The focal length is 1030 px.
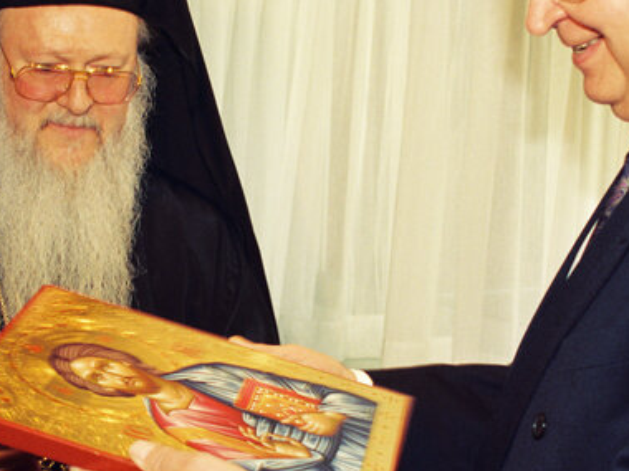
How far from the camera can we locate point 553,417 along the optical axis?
1.58 m

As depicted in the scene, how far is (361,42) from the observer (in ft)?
10.8

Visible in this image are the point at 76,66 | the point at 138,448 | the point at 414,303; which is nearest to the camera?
the point at 138,448

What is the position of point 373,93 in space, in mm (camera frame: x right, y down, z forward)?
(188, -457, 3304)

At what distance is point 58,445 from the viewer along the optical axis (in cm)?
150

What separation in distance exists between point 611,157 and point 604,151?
3 cm

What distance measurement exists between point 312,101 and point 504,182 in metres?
0.69

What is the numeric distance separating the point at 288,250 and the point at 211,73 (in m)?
0.66

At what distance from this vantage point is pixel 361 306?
343 cm

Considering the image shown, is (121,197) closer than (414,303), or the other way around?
(121,197)

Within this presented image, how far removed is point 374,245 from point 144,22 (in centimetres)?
114

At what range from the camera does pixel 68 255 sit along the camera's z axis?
8.43 ft

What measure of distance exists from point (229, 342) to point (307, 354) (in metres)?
0.31

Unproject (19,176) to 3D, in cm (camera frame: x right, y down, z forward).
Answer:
(-73, -15, 254)

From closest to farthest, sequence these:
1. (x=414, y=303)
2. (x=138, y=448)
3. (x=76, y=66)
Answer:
1. (x=138, y=448)
2. (x=76, y=66)
3. (x=414, y=303)

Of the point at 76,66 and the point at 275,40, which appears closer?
the point at 76,66

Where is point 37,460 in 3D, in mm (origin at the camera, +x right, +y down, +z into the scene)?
(-554, 450, 2080)

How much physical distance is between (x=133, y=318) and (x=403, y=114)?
1.46m

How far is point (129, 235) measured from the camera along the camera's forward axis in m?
2.67

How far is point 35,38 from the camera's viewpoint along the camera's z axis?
2.46 metres

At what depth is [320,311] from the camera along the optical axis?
11.3ft

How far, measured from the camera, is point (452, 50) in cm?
313

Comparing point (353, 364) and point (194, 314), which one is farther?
point (353, 364)
